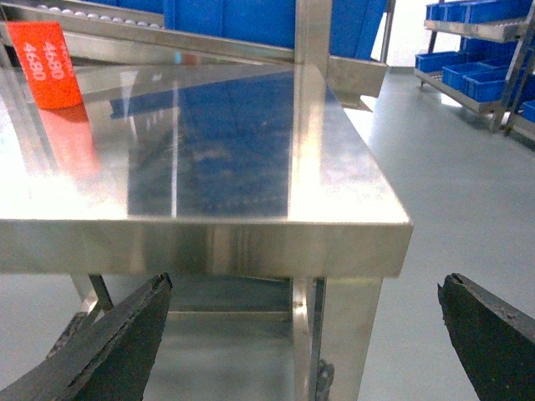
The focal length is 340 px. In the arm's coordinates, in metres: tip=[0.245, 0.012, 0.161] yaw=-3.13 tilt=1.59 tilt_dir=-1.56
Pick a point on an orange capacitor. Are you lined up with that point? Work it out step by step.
Orange capacitor: at (39, 45)
Where the gripper would land if it went straight down: (298, 354)
Offset right in the image: about -0.259 m
Offset up in the image: about 0.310 m
Image right, in the arm's axes = (cos(yaw), sin(yaw)) = (cos(-3.13), sin(-3.13)) = (-1.000, -0.012)
Image up, in the arm's axes = (-sin(yaw), cos(yaw)) = (0.012, -1.000)
Move = offset right * image right + offset up * image up = -0.259 * (-1.000, -0.012) + 0.310 * (0.012, -1.000) = (0.263, -0.307) m
Goal = tip + move = (0.245, 0.012) + (0.263, -0.307) = (0.508, -0.295) m
Length of the move = sqrt(0.263^2 + (-0.307)^2) = 0.404 m
Lined up (within 0.02 m)? 0.404 >= 0.02, so no
